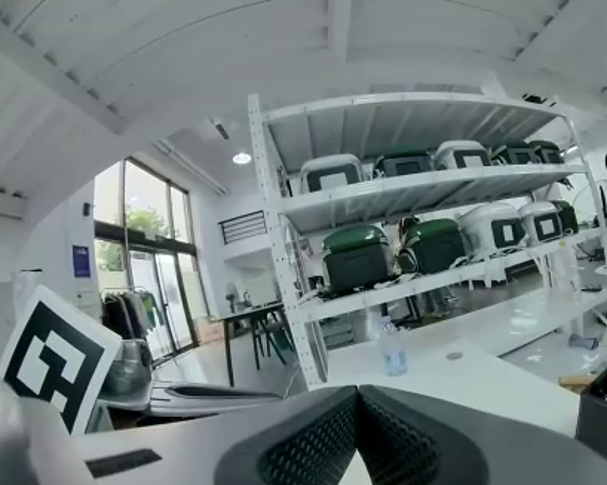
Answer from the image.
Of pixel (398, 187) and pixel (407, 337), the camera is farther from pixel (407, 337).
The distance between the lens and pixel (408, 110) is 97 centimetres.
The depth of pixel (514, 389) is 28 centimetres.
Between pixel (441, 239) and pixel (159, 331), the greater distance from the camera belongs to pixel (159, 331).
